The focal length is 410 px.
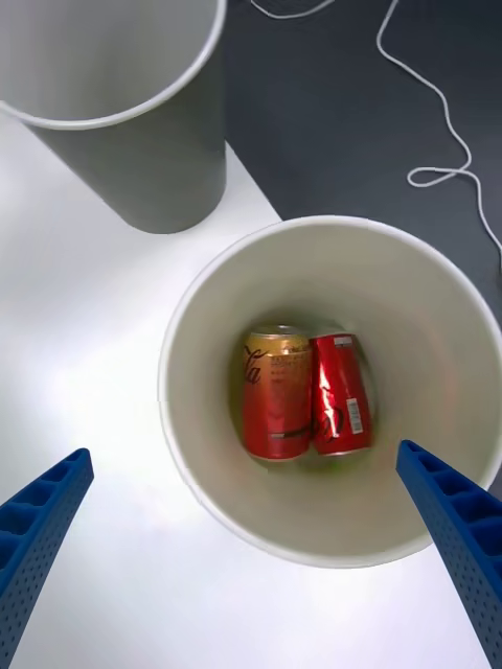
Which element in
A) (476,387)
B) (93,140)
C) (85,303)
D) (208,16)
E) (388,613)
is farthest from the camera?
(85,303)

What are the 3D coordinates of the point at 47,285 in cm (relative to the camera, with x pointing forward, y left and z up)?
(52.6, 25.6, 6.7)

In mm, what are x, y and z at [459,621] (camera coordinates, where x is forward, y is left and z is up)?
(430, -225, -301)

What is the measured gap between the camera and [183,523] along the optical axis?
0.455m

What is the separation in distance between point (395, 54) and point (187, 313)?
1.799 ft

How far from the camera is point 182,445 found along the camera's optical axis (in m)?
0.247

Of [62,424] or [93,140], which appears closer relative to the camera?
[93,140]

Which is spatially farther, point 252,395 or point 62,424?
point 62,424

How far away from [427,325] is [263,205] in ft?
0.962

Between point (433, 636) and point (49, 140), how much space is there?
1.966ft

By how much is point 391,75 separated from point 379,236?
443mm

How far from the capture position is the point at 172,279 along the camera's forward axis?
51.7cm

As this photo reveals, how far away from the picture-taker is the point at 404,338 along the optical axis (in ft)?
1.151

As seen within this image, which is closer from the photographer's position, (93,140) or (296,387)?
(93,140)

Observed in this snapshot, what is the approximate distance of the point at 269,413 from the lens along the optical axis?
1.211 ft

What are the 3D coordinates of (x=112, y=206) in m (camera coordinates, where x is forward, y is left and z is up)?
(0.470, 0.154, 0.151)

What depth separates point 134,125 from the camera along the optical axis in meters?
0.304

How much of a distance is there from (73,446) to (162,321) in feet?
0.591

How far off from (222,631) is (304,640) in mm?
87

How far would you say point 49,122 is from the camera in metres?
0.301

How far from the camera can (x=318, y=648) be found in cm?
42.3

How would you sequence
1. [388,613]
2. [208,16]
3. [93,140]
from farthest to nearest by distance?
[388,613] → [208,16] → [93,140]

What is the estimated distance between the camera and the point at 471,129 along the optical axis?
0.541m
